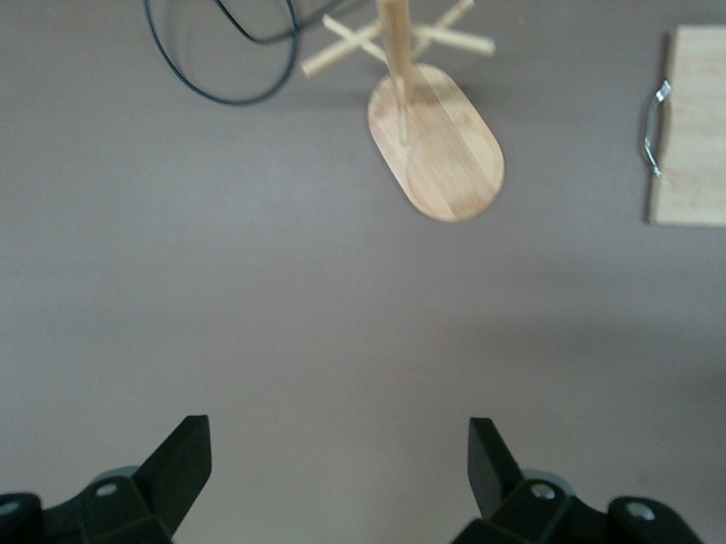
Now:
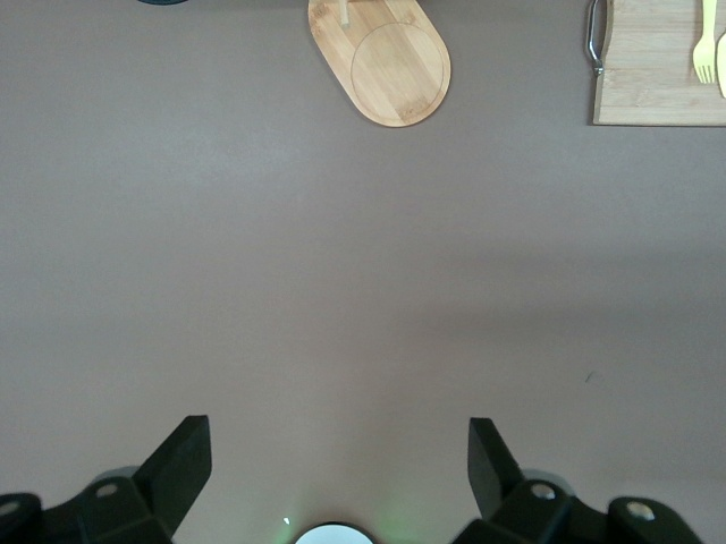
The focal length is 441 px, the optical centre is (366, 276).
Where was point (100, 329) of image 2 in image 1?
[157, 395]
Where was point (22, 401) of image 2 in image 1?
[82, 457]
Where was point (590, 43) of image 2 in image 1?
[646, 144]
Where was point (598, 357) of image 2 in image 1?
[653, 460]
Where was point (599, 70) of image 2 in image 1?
[656, 172]
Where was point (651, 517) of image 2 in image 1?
on the gripper
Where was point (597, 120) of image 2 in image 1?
[654, 219]
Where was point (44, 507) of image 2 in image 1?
on the gripper
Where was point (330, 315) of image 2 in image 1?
[375, 397]
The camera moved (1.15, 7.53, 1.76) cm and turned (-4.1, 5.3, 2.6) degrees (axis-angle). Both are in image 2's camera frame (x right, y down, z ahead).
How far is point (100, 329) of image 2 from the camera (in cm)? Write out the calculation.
In image 1: (157, 395)
Lens distortion: small
Corrected for the turn = (157, 395) rotated by (4.1, -5.3, -2.6) degrees = (114, 377)
Shift in y = 377 − 329 = 48 px
Pixels from centre = 377 − 276 = 101 px
Depth = (focal length × move down − pixels from centre × move ahead) / shift = (441 × 7.53 − 101 × 1.76) / 48 = (3320.73 − 177.76) / 48 = 3142.97 / 48 = 65.5 cm
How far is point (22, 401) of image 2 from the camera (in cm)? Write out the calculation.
In image 1: (82, 457)
Lens distortion: small
Corrected for the turn = (82, 457) rotated by (4.1, -5.3, -2.6) degrees = (38, 446)
Shift in y = 446 − 401 = 45 px
Pixels from centre = 446 − 276 = 170 px
Depth = (focal length × move down − pixels from centre × move ahead) / shift = (441 × 7.53 − 170 × 1.76) / 45 = (3320.73 − 299.2) / 45 = 3021.53 / 45 = 67.1 cm
